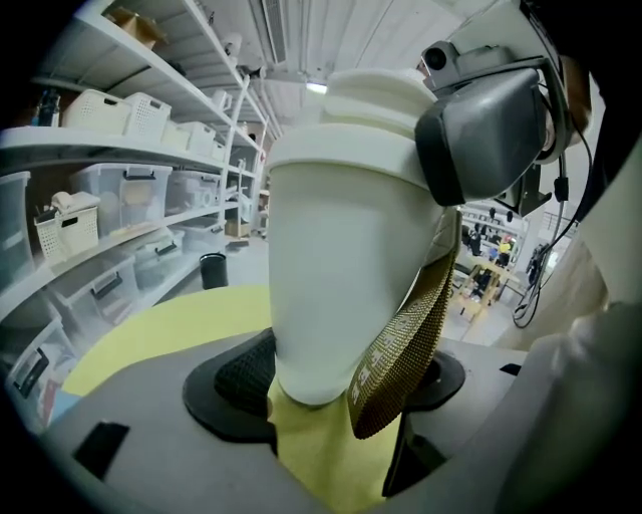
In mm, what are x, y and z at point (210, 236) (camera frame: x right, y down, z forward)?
(-1053, -190, 1176)

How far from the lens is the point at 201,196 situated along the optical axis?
39.19 inches

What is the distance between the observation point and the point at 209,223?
1.32m

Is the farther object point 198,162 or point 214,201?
point 214,201

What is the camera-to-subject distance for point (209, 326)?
0.511 ft

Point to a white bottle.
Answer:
(345, 272)

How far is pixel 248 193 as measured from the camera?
2.16 metres

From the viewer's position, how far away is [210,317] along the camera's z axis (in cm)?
16.8

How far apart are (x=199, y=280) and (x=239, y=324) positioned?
142.1 cm

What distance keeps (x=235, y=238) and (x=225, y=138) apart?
1.16m

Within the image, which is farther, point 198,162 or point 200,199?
point 200,199

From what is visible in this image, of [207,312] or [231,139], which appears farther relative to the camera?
[231,139]

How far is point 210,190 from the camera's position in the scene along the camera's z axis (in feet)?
3.55

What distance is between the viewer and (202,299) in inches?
7.42

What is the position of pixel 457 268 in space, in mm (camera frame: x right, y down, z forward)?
(1687, 144, 1576)

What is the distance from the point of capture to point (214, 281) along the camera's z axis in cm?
107.0

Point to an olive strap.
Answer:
(406,341)

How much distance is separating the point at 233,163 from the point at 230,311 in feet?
8.45

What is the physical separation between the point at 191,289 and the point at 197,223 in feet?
2.33

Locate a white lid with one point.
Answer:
(376, 100)
